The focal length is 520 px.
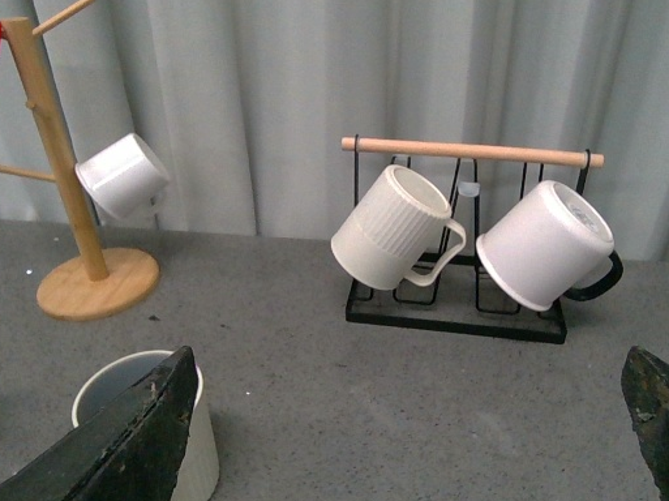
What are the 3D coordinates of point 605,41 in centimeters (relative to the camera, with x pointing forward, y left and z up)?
(54.0, -29.2, 22.6)

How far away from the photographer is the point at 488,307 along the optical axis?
54.7cm

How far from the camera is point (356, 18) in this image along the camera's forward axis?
1.766 ft

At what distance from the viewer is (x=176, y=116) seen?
61.0cm

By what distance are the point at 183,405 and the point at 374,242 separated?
38.6 centimetres

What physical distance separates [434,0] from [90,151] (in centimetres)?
44.1

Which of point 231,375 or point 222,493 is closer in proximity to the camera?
point 222,493

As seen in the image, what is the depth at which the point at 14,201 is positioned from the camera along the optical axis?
74.4 cm

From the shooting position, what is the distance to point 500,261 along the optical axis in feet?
1.51

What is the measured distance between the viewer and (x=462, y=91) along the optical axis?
1.848 ft

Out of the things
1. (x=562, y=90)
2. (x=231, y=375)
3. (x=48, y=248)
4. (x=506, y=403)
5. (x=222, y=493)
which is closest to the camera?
(x=222, y=493)

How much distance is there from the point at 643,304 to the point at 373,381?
1.061 feet

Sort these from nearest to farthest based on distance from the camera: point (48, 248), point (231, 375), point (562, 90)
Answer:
point (231, 375) → point (562, 90) → point (48, 248)

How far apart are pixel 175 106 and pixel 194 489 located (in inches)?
16.53

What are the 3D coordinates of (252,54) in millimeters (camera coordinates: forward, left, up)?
(582, 92, 220)

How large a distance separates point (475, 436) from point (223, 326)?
0.885 feet

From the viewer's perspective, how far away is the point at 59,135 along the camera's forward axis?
0.51 metres

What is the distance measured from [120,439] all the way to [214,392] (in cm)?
41.3

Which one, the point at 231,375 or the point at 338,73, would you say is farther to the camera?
the point at 338,73

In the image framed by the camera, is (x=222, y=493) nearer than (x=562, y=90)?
Yes

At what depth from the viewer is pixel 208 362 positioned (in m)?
0.50

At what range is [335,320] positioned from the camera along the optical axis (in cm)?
54.7

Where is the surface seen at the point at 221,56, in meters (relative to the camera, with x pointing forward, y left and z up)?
(0.569, 0.124, 0.212)
